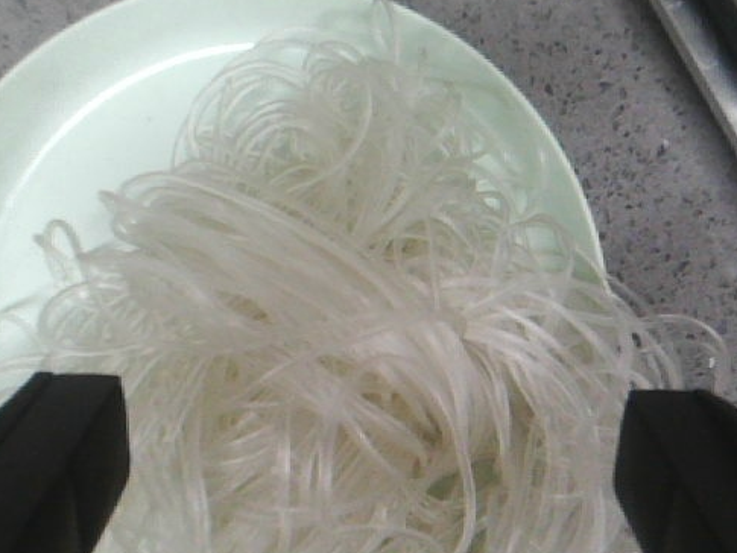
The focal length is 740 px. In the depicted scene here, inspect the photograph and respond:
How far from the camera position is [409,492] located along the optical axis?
0.16 m

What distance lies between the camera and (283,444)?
6.05 inches

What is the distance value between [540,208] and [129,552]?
0.433 feet

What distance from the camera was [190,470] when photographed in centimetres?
15.7

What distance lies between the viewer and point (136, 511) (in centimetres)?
16.0

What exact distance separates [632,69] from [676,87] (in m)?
0.01

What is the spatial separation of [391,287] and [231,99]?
0.09m

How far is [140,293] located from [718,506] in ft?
0.43

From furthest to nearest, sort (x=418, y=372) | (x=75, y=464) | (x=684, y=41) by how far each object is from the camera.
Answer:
1. (x=684, y=41)
2. (x=418, y=372)
3. (x=75, y=464)

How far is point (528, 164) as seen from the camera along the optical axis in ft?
0.67

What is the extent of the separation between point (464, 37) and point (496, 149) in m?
0.04

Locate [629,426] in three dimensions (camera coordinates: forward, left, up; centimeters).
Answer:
(10.1, -3.5, -2.0)

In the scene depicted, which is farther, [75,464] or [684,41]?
[684,41]

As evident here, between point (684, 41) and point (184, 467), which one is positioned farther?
point (684, 41)

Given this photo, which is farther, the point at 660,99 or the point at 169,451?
the point at 660,99

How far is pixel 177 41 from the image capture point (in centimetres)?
21.1

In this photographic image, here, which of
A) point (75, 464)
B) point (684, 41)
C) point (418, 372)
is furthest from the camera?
point (684, 41)

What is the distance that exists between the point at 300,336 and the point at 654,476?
0.08 meters

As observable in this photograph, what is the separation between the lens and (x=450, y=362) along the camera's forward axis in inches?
6.01

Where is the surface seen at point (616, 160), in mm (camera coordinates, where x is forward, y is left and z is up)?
(214, -71, 34)

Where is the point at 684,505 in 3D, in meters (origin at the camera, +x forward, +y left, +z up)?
(0.084, -0.035, -0.026)

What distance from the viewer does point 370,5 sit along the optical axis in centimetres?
20.5

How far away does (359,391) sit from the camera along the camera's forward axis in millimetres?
153
